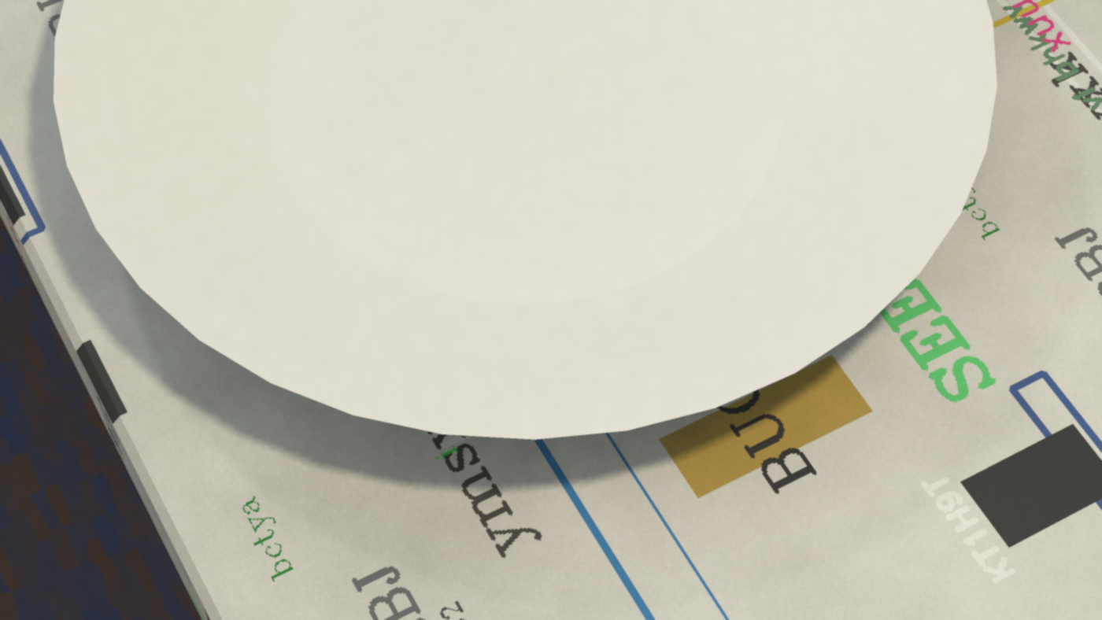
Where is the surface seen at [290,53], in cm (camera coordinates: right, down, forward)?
(-6.3, -6.2, 50.3)

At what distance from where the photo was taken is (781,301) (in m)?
0.450

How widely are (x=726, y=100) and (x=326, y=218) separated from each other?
0.325 feet

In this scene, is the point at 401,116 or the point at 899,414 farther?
the point at 401,116

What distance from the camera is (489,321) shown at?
458 millimetres

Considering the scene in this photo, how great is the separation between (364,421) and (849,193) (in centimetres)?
12.0

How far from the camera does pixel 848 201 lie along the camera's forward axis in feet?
1.536

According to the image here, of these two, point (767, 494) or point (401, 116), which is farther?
point (401, 116)

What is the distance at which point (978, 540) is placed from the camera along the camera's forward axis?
0.437 meters

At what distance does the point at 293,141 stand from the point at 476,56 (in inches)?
1.95

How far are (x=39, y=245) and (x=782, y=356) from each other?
17.2cm

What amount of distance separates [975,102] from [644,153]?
76 millimetres

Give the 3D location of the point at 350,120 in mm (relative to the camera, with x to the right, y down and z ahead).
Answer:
(-47, -45, 491)

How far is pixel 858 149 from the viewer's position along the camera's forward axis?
18.82 inches

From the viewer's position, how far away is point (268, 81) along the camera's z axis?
0.498 m

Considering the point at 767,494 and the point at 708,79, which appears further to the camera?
the point at 708,79

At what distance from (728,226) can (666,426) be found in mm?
52

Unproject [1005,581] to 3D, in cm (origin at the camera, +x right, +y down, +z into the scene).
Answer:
(9.4, 5.6, 43.2)

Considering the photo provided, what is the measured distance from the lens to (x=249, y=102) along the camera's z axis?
0.492 metres

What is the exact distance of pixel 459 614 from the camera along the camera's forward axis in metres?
0.428

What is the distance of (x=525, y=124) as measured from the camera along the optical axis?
0.491 metres
